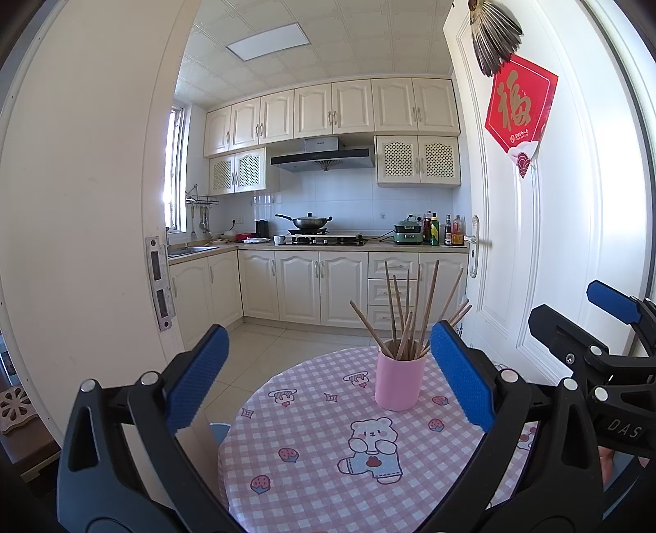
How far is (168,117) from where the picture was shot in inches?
11.48

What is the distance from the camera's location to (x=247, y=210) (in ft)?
9.112

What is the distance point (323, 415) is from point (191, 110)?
290.3 centimetres

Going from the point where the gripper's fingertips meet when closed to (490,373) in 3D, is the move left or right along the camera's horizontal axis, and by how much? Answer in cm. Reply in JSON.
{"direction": "right", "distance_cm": 5.7}

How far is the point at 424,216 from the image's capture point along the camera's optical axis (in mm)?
2309

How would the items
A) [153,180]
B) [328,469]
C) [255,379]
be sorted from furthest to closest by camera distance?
[255,379] > [153,180] > [328,469]

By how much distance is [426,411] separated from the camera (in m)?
0.344

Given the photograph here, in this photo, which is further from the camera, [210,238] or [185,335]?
[210,238]

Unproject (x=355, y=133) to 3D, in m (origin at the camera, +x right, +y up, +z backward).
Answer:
(0.219, 1.035, -2.032)

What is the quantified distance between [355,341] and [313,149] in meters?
1.708

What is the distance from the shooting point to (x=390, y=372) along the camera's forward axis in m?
0.352

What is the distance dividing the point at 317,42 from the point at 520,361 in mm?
2114

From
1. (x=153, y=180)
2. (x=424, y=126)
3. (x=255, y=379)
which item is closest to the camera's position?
(x=153, y=180)

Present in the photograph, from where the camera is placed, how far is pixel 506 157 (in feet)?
2.003

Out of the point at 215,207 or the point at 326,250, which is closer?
the point at 326,250

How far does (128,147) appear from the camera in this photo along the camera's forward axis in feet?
0.746

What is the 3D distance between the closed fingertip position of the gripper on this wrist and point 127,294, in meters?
0.281

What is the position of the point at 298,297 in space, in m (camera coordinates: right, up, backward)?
(-0.273, -0.384, -2.173)

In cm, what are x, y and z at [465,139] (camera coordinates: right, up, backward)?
(109.5, 91.8, -169.8)

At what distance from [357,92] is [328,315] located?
1992 mm

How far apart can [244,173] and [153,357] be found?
8.013 ft

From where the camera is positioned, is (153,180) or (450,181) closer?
(153,180)

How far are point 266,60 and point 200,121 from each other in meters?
1.170

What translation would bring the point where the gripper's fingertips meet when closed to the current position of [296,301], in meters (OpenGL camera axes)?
(-0.297, -0.392, -2.055)

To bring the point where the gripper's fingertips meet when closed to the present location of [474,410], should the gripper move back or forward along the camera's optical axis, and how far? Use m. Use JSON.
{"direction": "back", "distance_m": 0.065}

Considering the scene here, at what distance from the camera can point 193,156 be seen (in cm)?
228.0

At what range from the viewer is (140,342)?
0.256 meters
